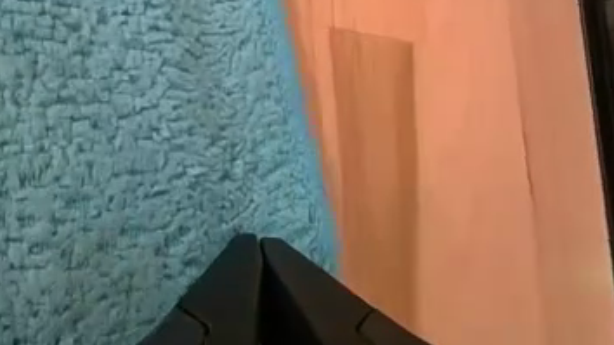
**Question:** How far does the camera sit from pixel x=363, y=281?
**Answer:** I'd estimate 136 millimeters.

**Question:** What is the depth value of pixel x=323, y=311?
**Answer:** 75 millimeters from the camera.

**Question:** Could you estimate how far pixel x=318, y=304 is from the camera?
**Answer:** 76 millimeters, roughly.

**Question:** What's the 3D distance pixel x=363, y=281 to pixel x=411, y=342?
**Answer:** roughly 67 millimeters

